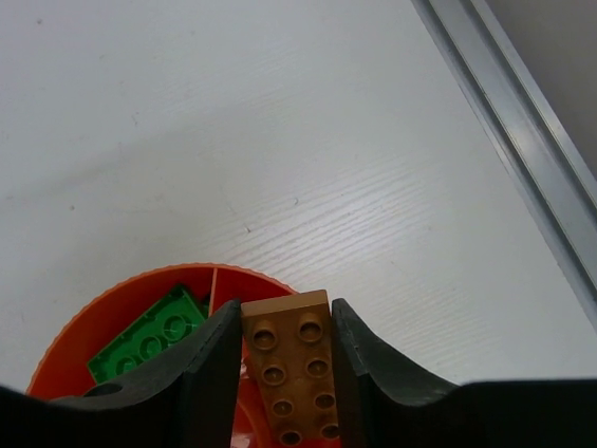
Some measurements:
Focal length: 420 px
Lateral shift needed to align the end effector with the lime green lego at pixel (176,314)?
left 5.5cm

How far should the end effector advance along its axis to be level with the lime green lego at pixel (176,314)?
about 2.7cm

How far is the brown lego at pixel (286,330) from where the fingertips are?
about 1.2cm

